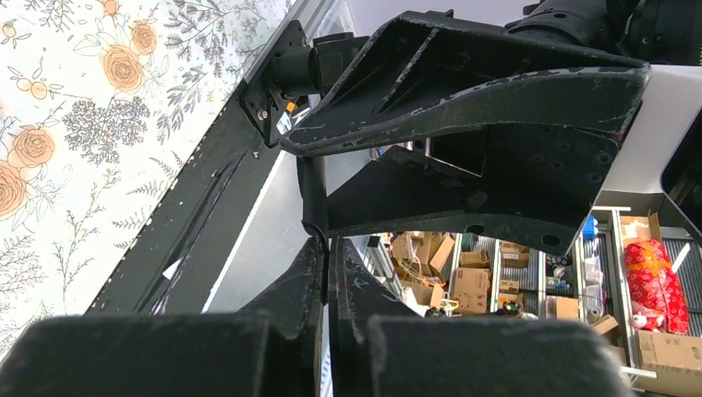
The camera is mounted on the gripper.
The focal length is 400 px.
the depth at the surface at 569,154 (centimeters)? Answer in a sentence. Seen from the camera, the surface at 569,154 lies at a depth of 16.7 cm.
the depth at the surface at 489,105 (centimeters)? Answer in a sentence. Seen from the camera, the surface at 489,105 lies at a depth of 14.3 cm.
the depth at the surface at 642,348 (centimeters)? Answer in a sentence. Seen from the camera, the surface at 642,348 lies at a depth of 304.0 cm.
the depth at the surface at 512,152 (centimeters)? Answer in a sentence. Seen from the camera, the surface at 512,152 lies at a depth of 18.2 cm.
the depth at the surface at 610,86 (centimeters)? Answer in a sentence. Seen from the camera, the surface at 610,86 lies at a depth of 12.9 cm.
the depth at the surface at 649,103 (centimeters)? Answer in a sentence. Seen from the camera, the surface at 649,103 lies at a depth of 14.9 cm.
I'd like the distance from the camera to the surface at 348,162. [centimeters] Answer in a sentence. Looking through the camera, the surface at 348,162 is about 81.0 cm away.
If you stretched a string from the surface at 642,348 straight to the surface at 569,154, how long would it be (centimeters)? Answer in a sentence. In the real scene, the surface at 642,348 and the surface at 569,154 are separated by 373.6 cm, point to point.
